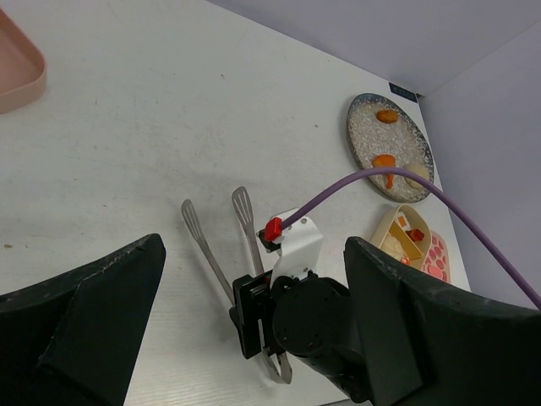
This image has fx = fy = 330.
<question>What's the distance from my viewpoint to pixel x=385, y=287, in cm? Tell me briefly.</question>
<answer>Measured from the camera, pixel x=385, y=287 is 10 cm away.</answer>
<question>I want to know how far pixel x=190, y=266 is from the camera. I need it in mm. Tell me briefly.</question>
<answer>The camera is separated from pixel x=190, y=266 by 443 mm.</answer>
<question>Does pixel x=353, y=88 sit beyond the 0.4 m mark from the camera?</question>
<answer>yes</answer>
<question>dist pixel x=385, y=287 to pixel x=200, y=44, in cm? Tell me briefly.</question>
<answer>The segment joining pixel x=385, y=287 and pixel x=200, y=44 has a length of 59 cm.</answer>
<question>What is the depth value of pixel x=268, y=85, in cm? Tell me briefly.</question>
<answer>The distance from the camera to pixel x=268, y=85 is 63 cm.</answer>
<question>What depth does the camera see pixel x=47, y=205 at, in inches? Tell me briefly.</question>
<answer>The distance from the camera to pixel x=47, y=205 is 15 in.</answer>
